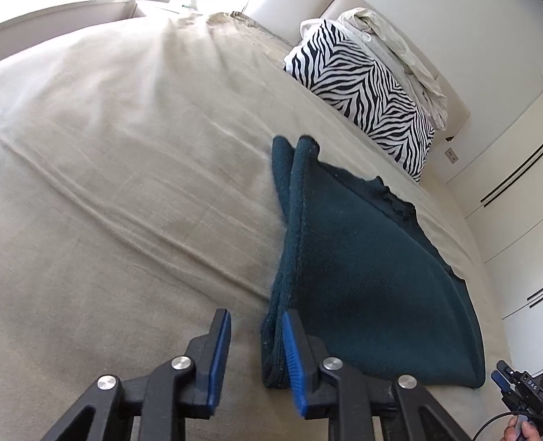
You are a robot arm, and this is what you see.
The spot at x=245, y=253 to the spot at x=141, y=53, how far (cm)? That's roughly 32.2 cm.
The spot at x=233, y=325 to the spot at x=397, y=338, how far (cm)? That's roughly 16.9 cm.
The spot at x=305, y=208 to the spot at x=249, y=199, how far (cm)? That's roughly 4.6 cm.
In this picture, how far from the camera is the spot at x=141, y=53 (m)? Roughly 0.262 m from the viewpoint.
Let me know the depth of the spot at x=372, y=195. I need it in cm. Depth: 35.9 cm.
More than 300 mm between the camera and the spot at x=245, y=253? no
